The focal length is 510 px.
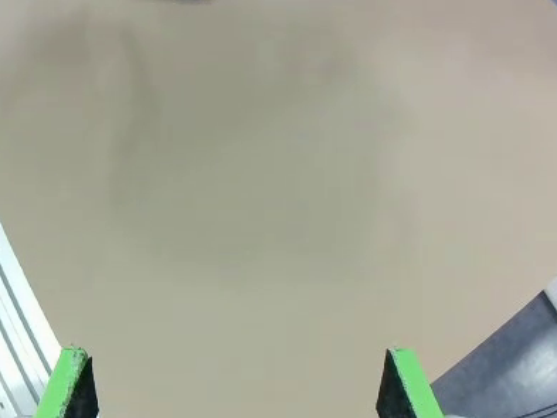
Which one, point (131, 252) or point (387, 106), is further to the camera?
point (387, 106)

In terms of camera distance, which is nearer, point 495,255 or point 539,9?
point 495,255

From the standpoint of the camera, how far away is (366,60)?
452 millimetres

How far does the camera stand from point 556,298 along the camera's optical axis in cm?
122.9

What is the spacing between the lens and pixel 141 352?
374 millimetres

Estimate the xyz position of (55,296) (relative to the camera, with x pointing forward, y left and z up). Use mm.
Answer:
(388, 182, -72)

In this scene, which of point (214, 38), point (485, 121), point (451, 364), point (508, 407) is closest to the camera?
point (451, 364)

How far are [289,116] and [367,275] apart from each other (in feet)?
0.489

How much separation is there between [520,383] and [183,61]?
1.180 metres

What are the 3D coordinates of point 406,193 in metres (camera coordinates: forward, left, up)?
(0.412, -0.105, 0.013)

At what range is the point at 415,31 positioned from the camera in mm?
463

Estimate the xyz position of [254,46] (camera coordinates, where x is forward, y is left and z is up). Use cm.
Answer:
(45.9, 2.0, 15.1)

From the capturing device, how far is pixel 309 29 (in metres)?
0.464

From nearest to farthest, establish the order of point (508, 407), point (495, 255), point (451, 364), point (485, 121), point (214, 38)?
point (451, 364), point (495, 255), point (485, 121), point (214, 38), point (508, 407)

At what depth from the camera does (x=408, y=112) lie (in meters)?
0.435

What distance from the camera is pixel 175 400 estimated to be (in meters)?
0.362

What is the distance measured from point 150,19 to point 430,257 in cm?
34.2

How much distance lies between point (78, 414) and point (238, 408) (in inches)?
10.64

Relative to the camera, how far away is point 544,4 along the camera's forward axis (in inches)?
18.81

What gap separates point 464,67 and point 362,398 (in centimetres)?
30.8

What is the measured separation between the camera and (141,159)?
425 millimetres

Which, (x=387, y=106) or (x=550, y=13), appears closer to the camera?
(x=387, y=106)

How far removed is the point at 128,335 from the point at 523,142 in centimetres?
37.7
